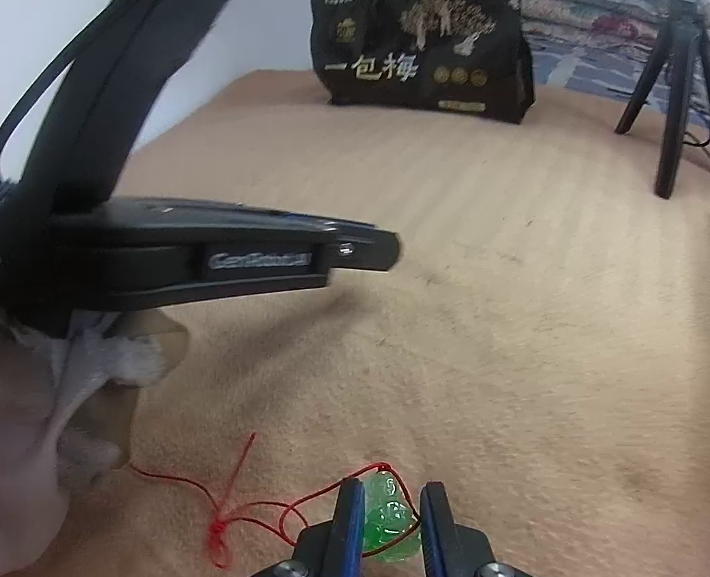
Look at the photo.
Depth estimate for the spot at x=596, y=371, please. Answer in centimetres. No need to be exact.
I'd estimate 15 centimetres.
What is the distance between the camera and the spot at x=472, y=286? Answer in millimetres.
Depth: 202 millimetres.
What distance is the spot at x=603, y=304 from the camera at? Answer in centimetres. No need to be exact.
Looks like 18 centimetres.
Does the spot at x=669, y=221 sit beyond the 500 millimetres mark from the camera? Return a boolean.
False
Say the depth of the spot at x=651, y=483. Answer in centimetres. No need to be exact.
It's about 11 centimetres away.
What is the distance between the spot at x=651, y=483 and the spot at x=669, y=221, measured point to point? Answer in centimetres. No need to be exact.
They're about 20 centimetres apart.
